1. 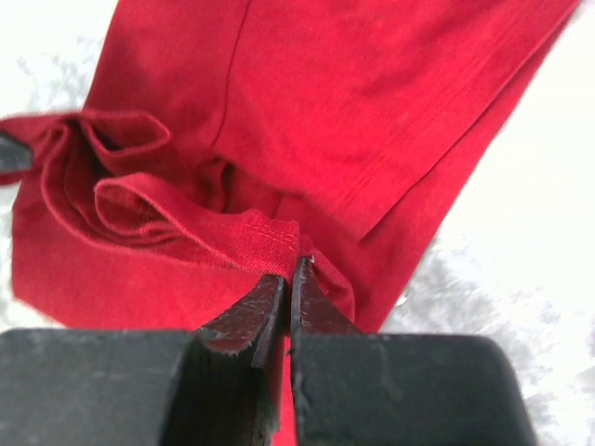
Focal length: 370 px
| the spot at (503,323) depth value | 21 cm |
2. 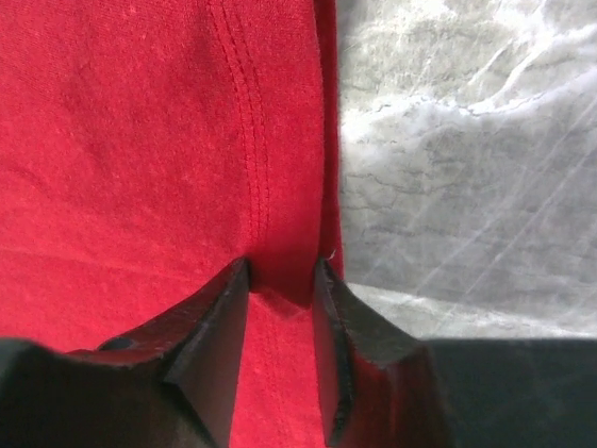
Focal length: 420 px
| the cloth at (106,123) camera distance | 14 cm |
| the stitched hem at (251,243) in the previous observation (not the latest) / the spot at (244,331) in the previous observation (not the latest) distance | 6 cm |
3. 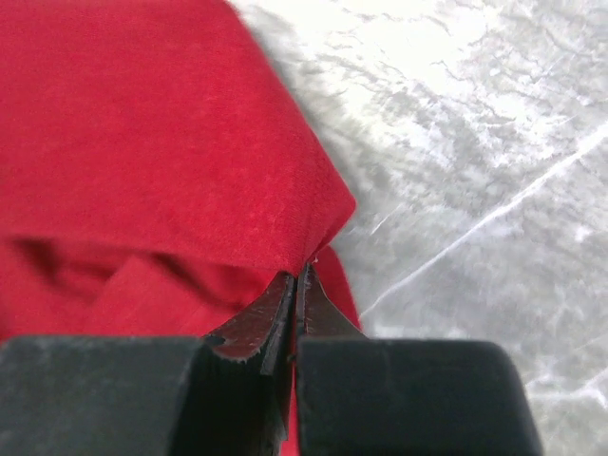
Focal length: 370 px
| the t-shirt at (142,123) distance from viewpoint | 17 cm |
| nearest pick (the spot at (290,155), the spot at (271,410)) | the spot at (271,410) |
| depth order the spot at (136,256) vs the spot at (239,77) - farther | the spot at (136,256) |
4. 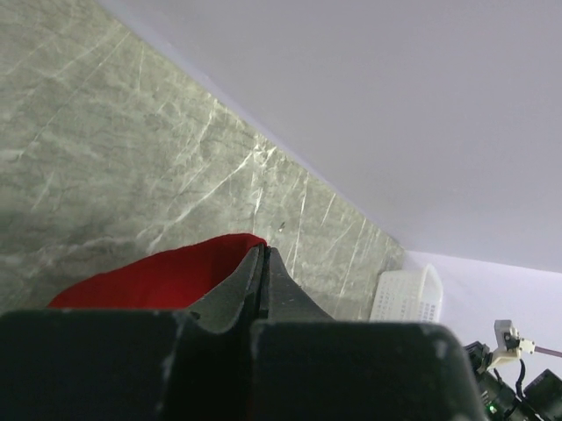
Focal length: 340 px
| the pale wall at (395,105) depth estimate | 30 cm |
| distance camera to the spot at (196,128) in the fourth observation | 32 cm |
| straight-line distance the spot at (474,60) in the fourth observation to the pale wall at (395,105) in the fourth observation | 8 cm |
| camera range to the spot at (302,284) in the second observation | 15 cm |
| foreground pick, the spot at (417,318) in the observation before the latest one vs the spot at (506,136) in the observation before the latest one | the spot at (506,136) in the observation before the latest one |
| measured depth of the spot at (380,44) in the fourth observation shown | 23 cm |
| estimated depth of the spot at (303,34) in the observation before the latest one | 16 cm |
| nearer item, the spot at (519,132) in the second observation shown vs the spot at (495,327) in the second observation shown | the spot at (519,132) in the second observation shown |
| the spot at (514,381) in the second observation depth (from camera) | 3 cm |
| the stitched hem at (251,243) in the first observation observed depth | 13 cm |
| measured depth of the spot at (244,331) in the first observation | 8 cm |
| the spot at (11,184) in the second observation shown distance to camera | 16 cm |
